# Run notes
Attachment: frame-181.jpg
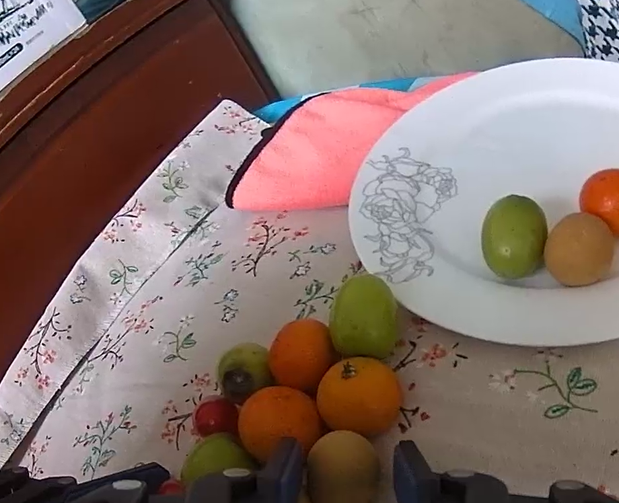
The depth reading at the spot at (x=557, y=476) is 0.13 metres.
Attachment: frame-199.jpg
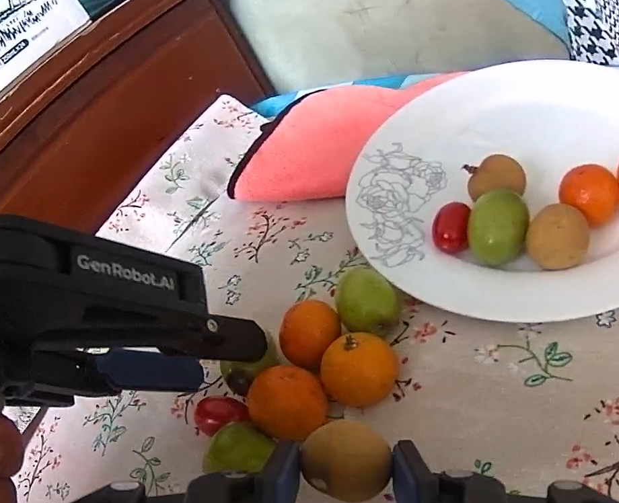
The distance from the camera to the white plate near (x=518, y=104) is 0.29 metres.
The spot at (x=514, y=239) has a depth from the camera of 0.20 metres.
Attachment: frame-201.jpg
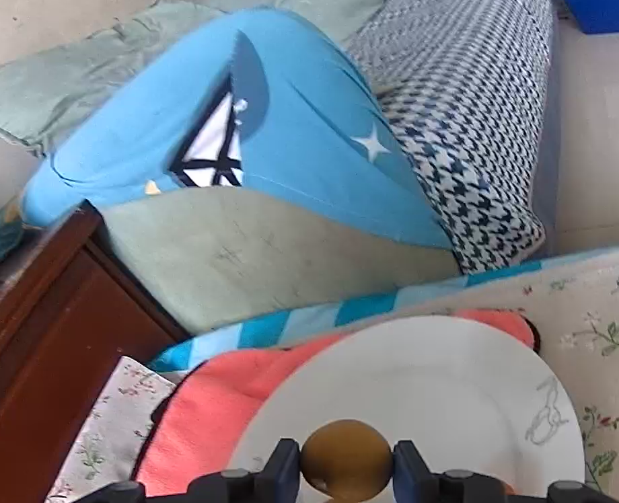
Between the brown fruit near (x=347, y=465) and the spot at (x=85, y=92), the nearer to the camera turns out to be the brown fruit near (x=347, y=465).
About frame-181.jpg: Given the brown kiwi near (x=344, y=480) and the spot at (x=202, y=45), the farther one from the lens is the spot at (x=202, y=45).
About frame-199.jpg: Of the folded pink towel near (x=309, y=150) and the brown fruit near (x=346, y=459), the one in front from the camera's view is the brown fruit.
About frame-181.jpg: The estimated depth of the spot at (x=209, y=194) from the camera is 0.40 metres.
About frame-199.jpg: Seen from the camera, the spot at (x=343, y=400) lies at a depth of 0.20 metres.
